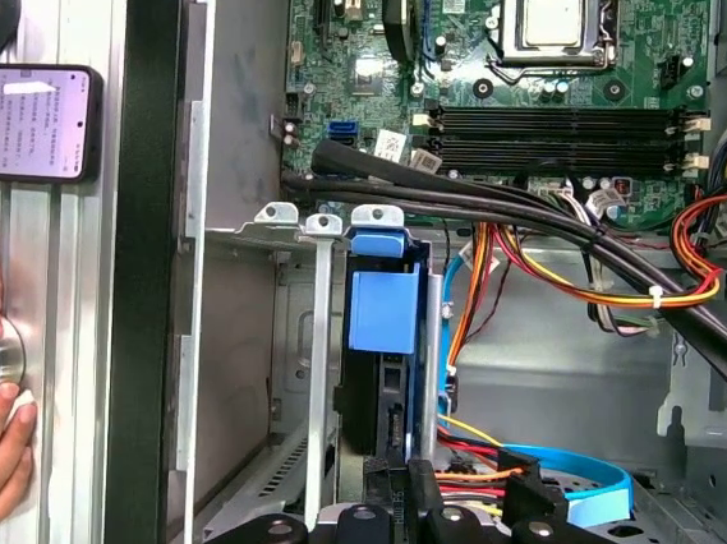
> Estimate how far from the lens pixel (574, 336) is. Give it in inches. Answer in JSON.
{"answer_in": 12.1}
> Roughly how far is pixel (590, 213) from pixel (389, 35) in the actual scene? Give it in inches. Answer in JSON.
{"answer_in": 5.7}
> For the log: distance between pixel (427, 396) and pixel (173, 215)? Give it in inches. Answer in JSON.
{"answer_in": 4.1}
